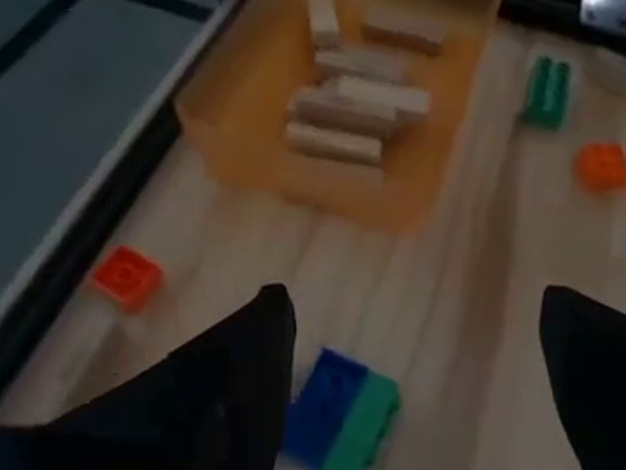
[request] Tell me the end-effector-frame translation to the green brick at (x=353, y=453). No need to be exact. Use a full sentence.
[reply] In the end effector's own frame, reaching the green brick at (x=353, y=453) takes a move of 2 cm to the left, 17 cm down and 15 cm forward.
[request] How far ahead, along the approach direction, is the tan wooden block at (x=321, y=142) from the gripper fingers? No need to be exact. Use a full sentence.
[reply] The tan wooden block at (x=321, y=142) lies ahead of the gripper tips, along the gripper axis, by 32 cm.
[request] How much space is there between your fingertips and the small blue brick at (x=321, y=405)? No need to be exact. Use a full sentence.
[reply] The small blue brick at (x=321, y=405) is located 23 cm from the end effector's fingertips.
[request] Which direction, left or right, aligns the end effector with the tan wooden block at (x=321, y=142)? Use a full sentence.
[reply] For alignment with the tan wooden block at (x=321, y=142), the direction of travel is left.
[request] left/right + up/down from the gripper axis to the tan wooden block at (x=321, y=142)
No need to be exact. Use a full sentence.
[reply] In the end effector's frame, pointing the fingers straight at the tan wooden block at (x=321, y=142) calls for a shift of 5 cm to the left and 4 cm down.
